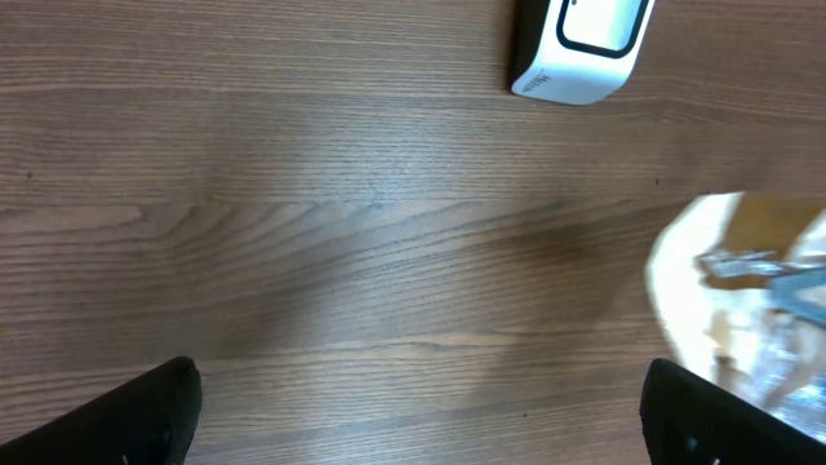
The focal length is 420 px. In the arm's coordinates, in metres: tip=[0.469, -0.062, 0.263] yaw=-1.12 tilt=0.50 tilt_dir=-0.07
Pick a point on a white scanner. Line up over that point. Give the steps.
White scanner: at (577, 34)
Going straight down, the gripper lands at: (331, 263)
Gap right in the picture ≈ 0.181 m
Gap up in the picture ≈ 0.184 m
Picture right, in the arm's axes = (cos(yaw), sin(yaw)) = (cos(-1.12), sin(-1.12)) = (0.436, -0.900)
Picture up, in the arm's axes = (-sin(yaw), cos(yaw)) = (0.900, 0.436)
Move = gap right × picture right + gap up × picture up = 0.181 × (0.436, -0.900) + 0.184 × (0.900, 0.436) = (0.245, -0.083) m
Goal = tip + move = (0.469, -0.062) + (0.245, -0.083) = (0.714, -0.145) m
Length of the move = √(0.245² + (-0.083)²) = 0.259 m
Already lined up (within 0.02 m)? 0.259 ≥ 0.02, so no
